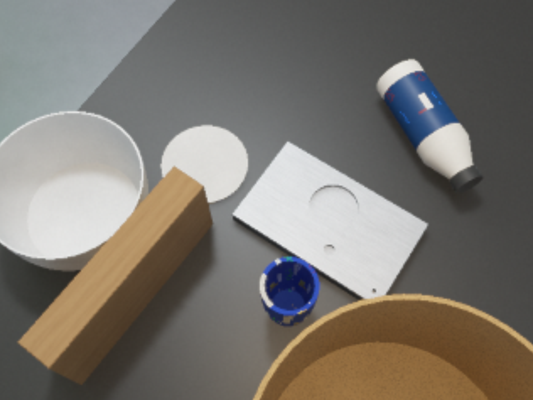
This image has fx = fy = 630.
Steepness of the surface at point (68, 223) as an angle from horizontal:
0 deg
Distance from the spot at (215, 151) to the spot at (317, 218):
13 centimeters
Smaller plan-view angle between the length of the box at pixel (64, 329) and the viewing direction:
38 deg
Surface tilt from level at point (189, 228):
90 deg
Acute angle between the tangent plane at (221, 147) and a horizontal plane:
0 deg
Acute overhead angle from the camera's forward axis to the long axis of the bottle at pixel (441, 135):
23 deg
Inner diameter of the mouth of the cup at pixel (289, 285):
4 centimeters
